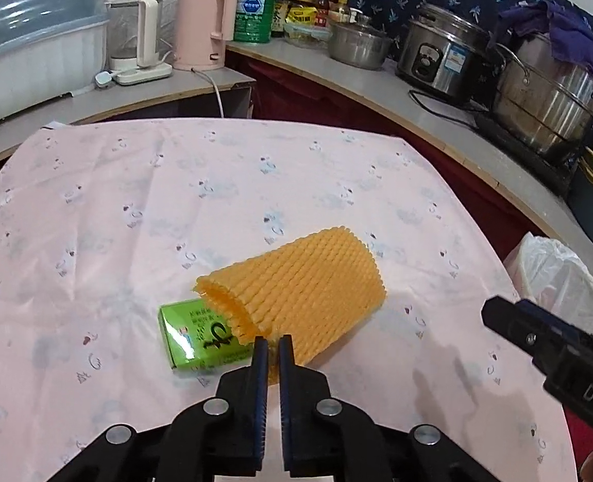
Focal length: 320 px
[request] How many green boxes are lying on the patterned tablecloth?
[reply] There is one green box on the tablecloth.
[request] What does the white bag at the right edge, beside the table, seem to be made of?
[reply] Thin plastic
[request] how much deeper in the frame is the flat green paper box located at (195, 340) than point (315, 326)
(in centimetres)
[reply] 3.5 cm
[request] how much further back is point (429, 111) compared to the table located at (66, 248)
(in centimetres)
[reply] 38.9 cm
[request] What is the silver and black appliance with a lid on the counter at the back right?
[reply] It looks like an electric cooker, such as a rice cooker or pressure cooker.
